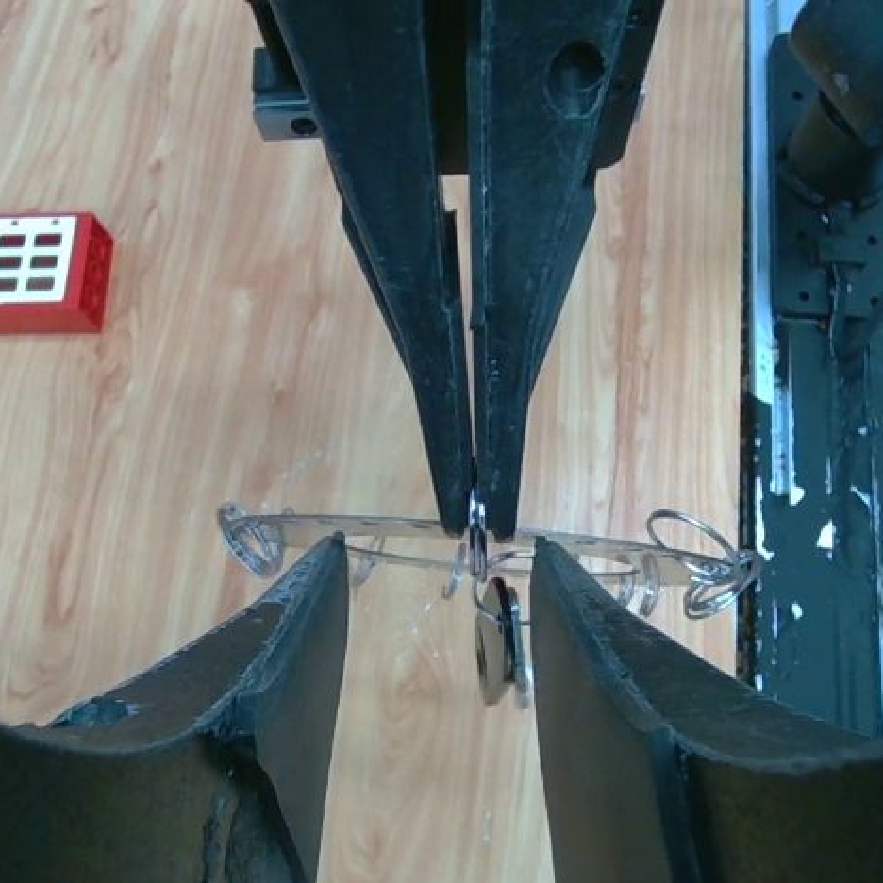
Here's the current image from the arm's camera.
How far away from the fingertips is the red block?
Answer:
16.6 inches.
